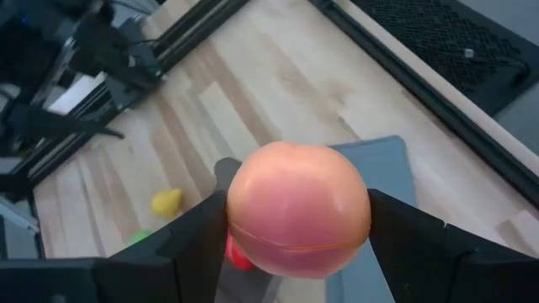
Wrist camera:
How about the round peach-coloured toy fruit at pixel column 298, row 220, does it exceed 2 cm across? yes
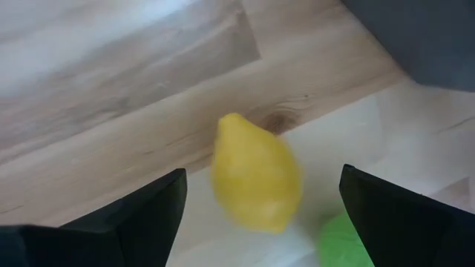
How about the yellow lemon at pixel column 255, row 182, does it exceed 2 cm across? yes
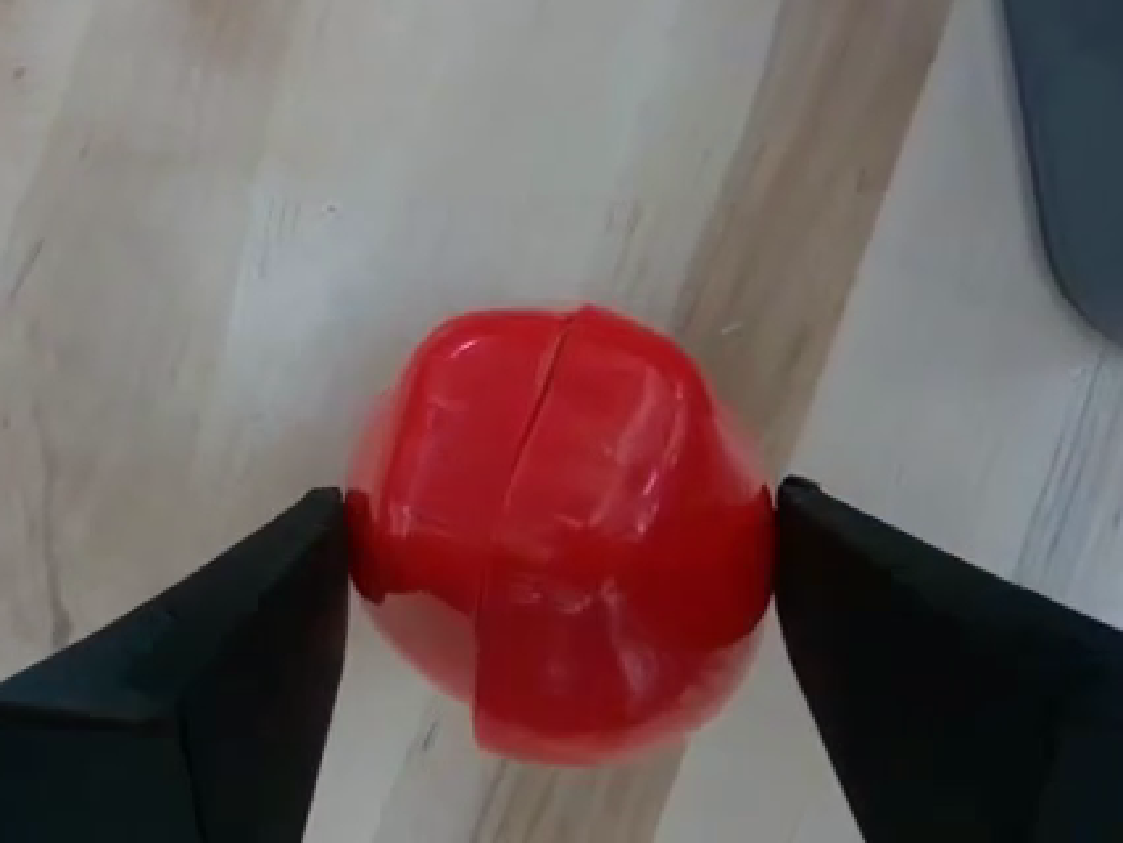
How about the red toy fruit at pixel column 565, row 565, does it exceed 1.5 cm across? yes
